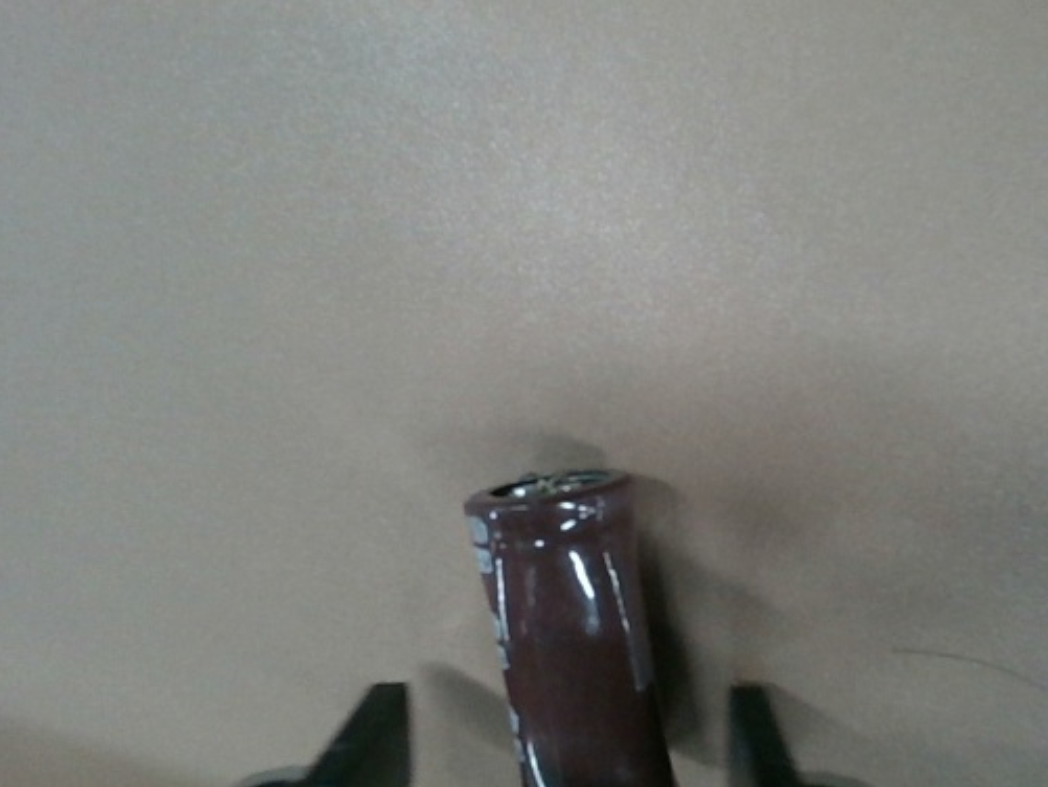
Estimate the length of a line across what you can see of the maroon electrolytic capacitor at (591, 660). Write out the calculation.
True size ~ 2.5 cm
Edges: (502, 674), (651, 652)
Size in pixels = sqrt((651 - 502)**2 + (674 - 652)**2) = 151 px
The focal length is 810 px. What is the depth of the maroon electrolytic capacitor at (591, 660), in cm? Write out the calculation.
Depth = focal length * true size / size in pixels = 810 * 2.5 / 151 = 13.4 cm
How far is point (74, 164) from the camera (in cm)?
16.4
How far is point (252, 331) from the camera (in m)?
0.162
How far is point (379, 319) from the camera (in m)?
0.157
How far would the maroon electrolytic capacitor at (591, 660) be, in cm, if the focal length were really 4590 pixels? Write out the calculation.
Depth = focal length * true size / size in pixels = 4590 * 2.5 / 151 = 76.0 cm
